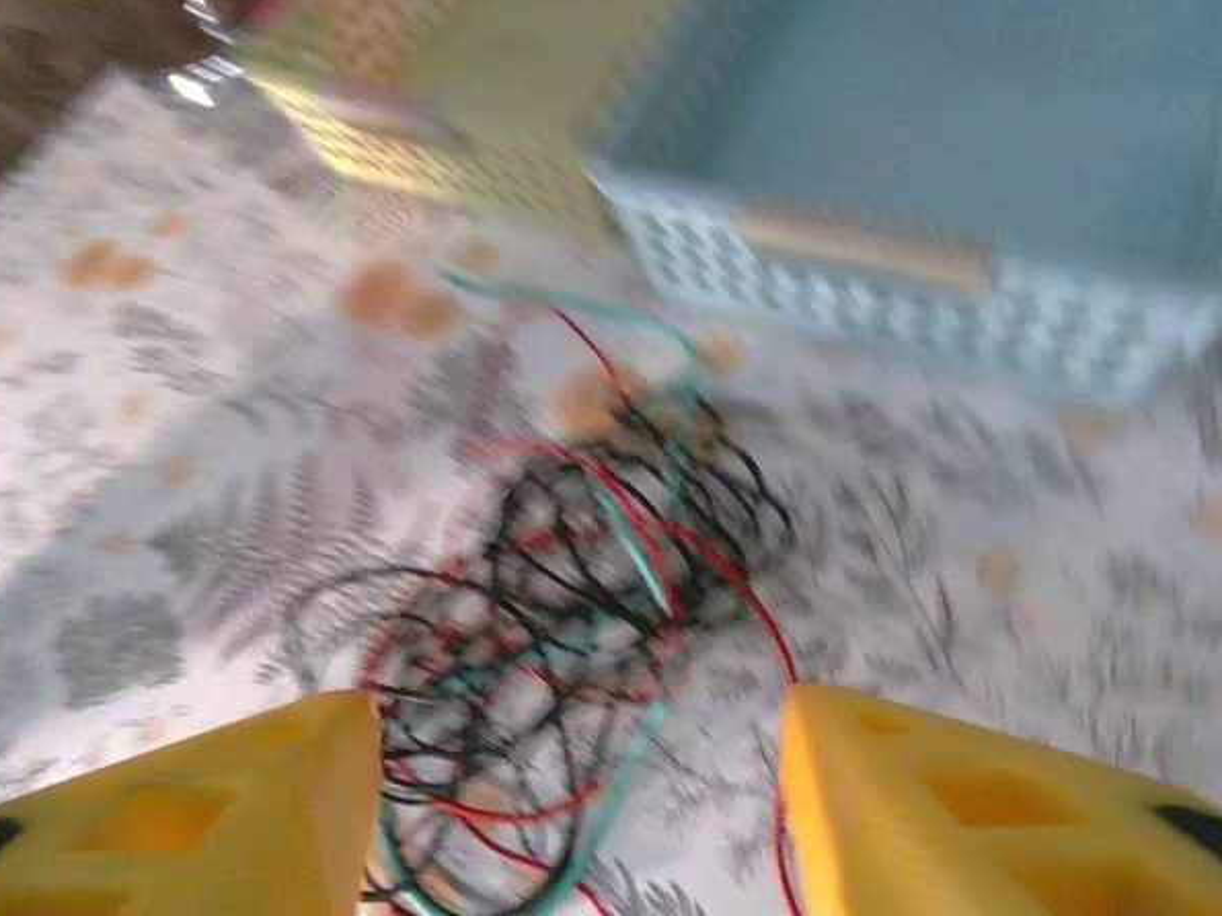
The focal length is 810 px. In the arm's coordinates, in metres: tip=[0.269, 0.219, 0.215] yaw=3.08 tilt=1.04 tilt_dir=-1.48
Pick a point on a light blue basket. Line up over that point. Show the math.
Light blue basket: at (919, 140)
Where the gripper would land: (738, 859)
Error right in the picture ≈ 0.120 m
Error up in the picture ≈ 0.281 m
Picture right, in the arm's axes = (cos(yaw), sin(yaw)) = (cos(3.08), sin(3.08)) = (-0.998, 0.062)
Picture up, in the arm's axes = (-sin(yaw), cos(yaw)) = (-0.062, -0.998)
Move = error right * picture right + error up * picture up = 0.120 * (-0.998, 0.062) + 0.281 * (-0.062, -0.998) = (-0.137, -0.273) m
Target = tip + move = (0.269, 0.219) + (-0.137, -0.273) = (0.132, -0.054) m
Distance to move = sqrt((-0.137)^2 + (-0.273)^2) = 0.305 m
Already lined up (within 0.02 m)? 0.305 >= 0.02, so no
